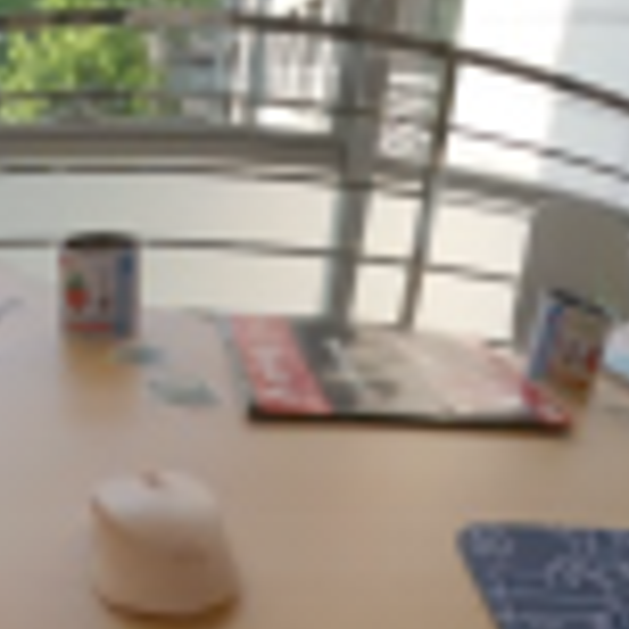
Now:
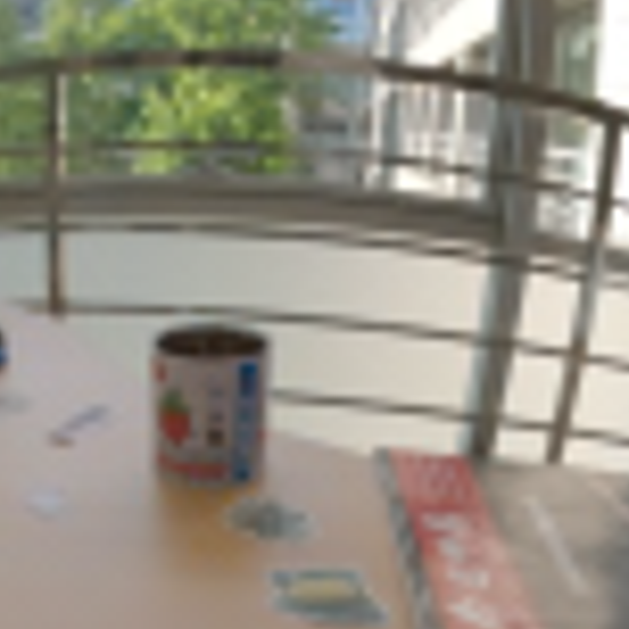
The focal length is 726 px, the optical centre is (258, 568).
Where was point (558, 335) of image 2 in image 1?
[400, 246]
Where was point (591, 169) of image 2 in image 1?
[432, 101]
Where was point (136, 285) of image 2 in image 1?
[13, 222]
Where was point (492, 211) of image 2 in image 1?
[340, 141]
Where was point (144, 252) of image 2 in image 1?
[23, 191]
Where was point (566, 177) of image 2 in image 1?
[409, 110]
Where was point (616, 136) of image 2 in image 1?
[454, 72]
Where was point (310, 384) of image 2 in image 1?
[175, 302]
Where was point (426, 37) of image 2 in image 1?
out of view
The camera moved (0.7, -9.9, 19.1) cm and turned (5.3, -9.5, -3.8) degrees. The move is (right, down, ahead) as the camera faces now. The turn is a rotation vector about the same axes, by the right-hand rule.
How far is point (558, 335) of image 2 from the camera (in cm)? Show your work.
In image 1: (400, 246)
Lens distortion: too large to triangulate
Depth ≈ 166.3 cm
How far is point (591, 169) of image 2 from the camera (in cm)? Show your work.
In image 1: (432, 101)
Lens distortion: too large to triangulate
Depth ≈ 138.5 cm
